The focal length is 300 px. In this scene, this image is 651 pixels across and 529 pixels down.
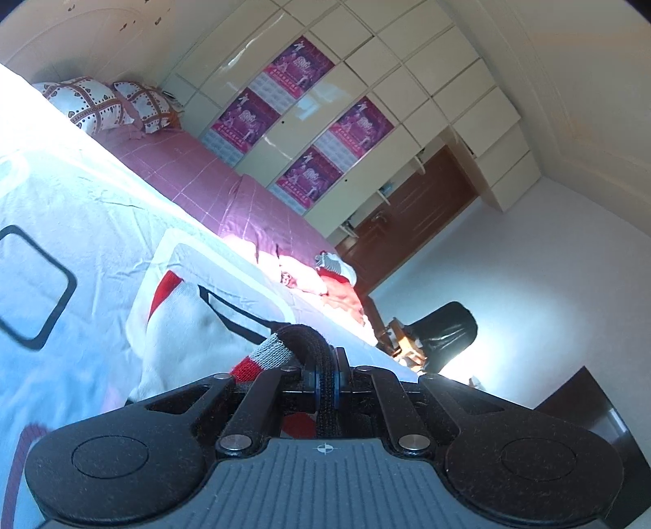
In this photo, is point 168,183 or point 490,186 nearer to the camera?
point 168,183

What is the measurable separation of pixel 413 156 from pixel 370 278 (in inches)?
67.82

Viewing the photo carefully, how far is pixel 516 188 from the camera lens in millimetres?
2927

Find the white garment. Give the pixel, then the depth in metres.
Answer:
(183, 322), 0.286 metres

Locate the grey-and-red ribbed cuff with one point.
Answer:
(265,358)

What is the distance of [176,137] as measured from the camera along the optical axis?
1524 millimetres

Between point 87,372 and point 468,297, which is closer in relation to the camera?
point 87,372

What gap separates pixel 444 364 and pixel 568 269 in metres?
1.538

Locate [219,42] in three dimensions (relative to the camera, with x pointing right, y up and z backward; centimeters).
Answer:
(-84.5, 190.8, -175.6)

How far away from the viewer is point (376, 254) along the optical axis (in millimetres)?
3710

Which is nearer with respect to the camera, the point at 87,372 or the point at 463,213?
the point at 87,372

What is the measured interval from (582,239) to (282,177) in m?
2.941

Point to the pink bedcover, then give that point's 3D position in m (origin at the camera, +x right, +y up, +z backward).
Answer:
(195,171), at (-0.678, 0.580, -1.425)

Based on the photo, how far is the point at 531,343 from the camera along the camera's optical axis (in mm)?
2202

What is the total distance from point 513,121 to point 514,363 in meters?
2.420

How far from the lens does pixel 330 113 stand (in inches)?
89.68

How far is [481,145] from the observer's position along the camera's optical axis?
256.9 centimetres

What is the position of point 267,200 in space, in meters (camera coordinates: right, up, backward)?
(-0.369, 0.517, -1.862)

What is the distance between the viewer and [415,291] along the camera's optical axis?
354.9 cm

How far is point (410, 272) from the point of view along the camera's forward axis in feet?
12.329
